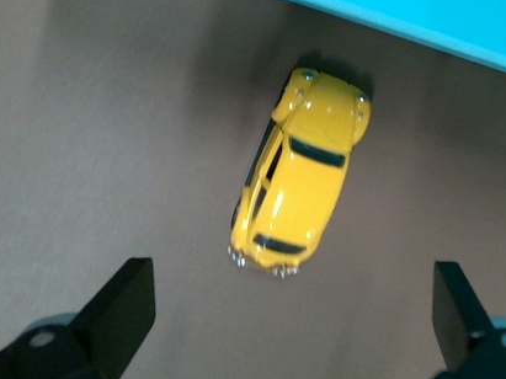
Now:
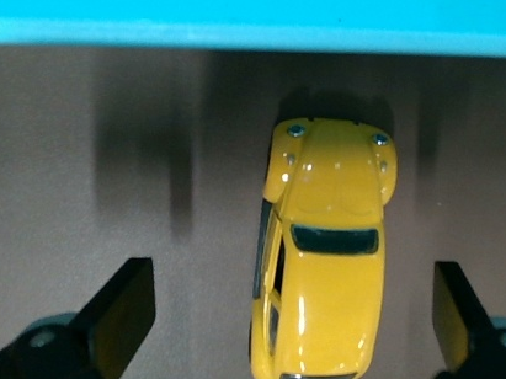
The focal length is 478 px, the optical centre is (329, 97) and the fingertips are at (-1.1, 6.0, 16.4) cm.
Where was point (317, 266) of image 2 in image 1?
[301, 166]
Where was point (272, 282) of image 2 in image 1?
[266, 172]
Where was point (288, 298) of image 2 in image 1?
[275, 183]
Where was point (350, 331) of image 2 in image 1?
[310, 215]
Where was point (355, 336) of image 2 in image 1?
[312, 221]
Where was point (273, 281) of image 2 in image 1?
[267, 171]
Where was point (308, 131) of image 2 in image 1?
[315, 78]
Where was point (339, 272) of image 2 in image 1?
[314, 174]
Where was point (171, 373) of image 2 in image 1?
[170, 224]
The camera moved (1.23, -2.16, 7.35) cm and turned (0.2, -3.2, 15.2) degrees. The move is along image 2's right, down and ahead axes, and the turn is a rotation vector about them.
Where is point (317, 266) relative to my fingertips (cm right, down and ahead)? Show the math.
Match in image 1: (301, 166)
Lens distortion: small
With the camera's turn undone = (301, 166) rotated by (-0.2, 3.2, -15.2) degrees = (347, 169)
Disparity in y = 169 - 266 = -97 px
Pixels from centre = 169 - 97 = 72 px
Depth = (focal length * move down - pixels from centre * move ahead) / disparity = (478 * (-2.16) - 72 * 7.35) / (-97) = (-1032.48 - 529.2) / (-97) = -1561.68 / (-97) = 16.1 cm
Right of the camera = (x - centre x) * depth / focal length = (317 - 329) * 16.1 / 478 = -0.4 cm
Down from the camera = (y - centre y) * depth / focal length = (266 - 97) * 16.1 / 478 = 5.7 cm
From the fingertips = (right, down, depth) - fingertips = (-0.4, 5.7, 16.1) - (-1.1, 6.0, 16.4) = (0.7, -0.3, -0.3) cm
Between the fingers? yes
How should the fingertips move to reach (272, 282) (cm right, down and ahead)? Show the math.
Match in image 1: (266, 172)
Lens distortion: small
With the camera's turn undone = (266, 172) rotated by (-0.2, 3.2, -15.2) degrees = (315, 184)
Disparity in y = 184 - 282 = -98 px
Pixels from centre = 184 - 97 = 87 px
Depth = (focal length * move down - pixels from centre * move ahead) / disparity = (478 * (-2.16) - 87 * 7.35) / (-98) = (-1032.48 - 639.45) / (-98) = -1671.93 / (-98) = 17.1 cm
Right of the camera = (x - centre x) * depth / focal length = (272 - 329) * 17.1 / 478 = -2.0 cm
Down from the camera = (y - centre y) * depth / focal length = (282 - 97) * 17.1 / 478 = 6.6 cm
From the fingertips = (right, down, depth) - fingertips = (-2.0, 6.6, 17.1) - (-1.1, 6.0, 16.4) = (-0.9, 0.6, 0.7) cm
Between the fingers? maybe
